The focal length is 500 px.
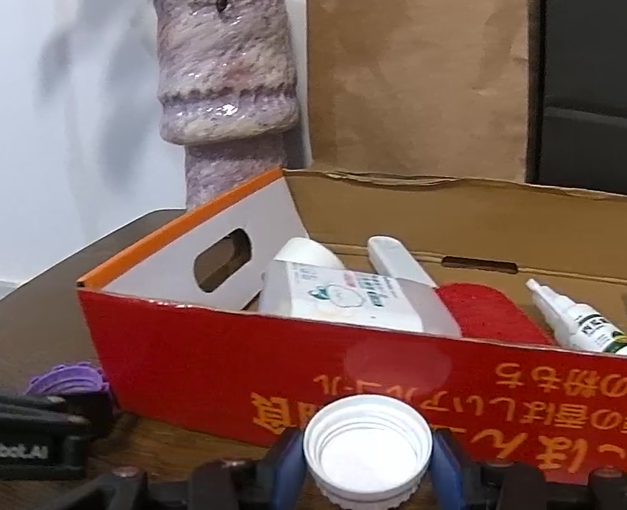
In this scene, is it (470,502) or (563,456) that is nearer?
(470,502)

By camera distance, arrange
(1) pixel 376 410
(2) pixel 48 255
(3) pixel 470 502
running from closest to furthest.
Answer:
1. (3) pixel 470 502
2. (1) pixel 376 410
3. (2) pixel 48 255

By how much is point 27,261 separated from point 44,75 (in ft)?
1.143

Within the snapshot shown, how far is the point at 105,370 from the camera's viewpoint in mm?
228

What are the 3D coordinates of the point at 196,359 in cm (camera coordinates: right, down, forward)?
(-4.8, 4.2, 19.8)

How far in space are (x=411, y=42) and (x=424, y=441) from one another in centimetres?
35.7

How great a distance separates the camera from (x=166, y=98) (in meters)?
0.436

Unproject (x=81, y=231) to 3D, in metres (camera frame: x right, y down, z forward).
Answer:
(-0.369, -0.046, 0.735)

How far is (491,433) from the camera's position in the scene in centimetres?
16.1

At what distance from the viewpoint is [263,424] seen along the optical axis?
0.201 meters

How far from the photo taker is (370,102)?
428mm

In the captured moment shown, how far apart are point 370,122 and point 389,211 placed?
3.73 inches

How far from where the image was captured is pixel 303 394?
0.184m

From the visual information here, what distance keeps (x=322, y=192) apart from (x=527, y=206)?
160 mm

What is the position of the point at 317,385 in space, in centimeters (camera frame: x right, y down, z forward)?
(0.1, 4.8, 18.0)

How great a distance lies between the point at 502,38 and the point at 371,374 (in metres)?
0.323

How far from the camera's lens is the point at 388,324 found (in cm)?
20.0

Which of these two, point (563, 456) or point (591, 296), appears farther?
point (591, 296)

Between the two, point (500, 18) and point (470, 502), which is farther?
point (500, 18)

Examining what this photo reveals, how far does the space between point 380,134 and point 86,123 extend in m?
0.454

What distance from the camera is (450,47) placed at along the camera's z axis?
14.99 inches

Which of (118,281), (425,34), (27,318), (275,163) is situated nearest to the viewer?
(118,281)

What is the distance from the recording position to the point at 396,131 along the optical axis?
419 mm
